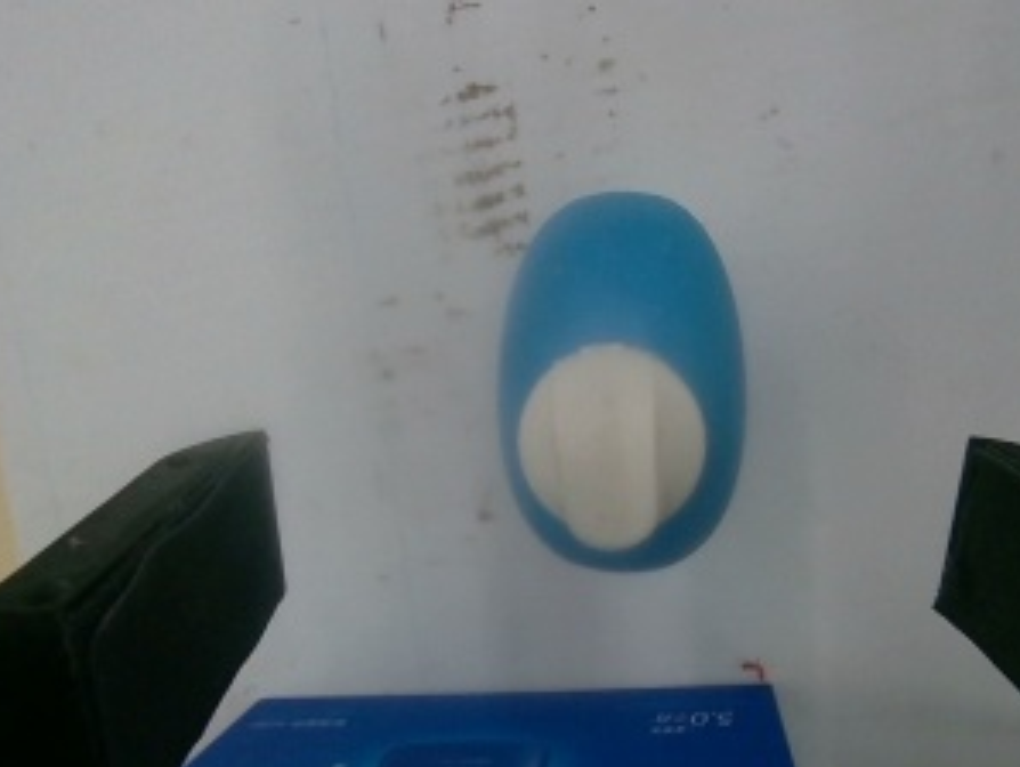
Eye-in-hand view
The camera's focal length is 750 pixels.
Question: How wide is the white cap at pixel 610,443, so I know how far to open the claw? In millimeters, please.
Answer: Approx. 32 mm.

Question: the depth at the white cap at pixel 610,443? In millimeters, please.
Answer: Approx. 124 mm.

